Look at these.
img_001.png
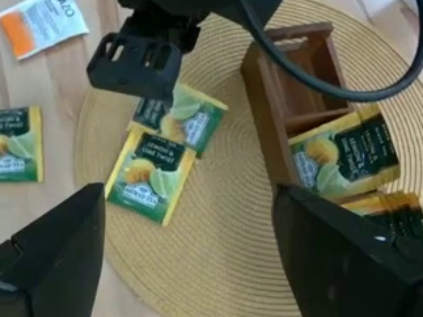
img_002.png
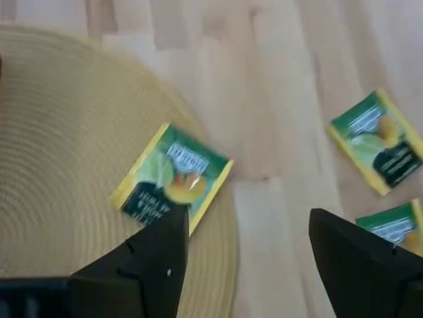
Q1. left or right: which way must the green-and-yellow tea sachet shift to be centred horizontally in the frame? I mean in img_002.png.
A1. Left.

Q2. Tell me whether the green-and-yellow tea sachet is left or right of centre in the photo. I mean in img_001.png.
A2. Left.

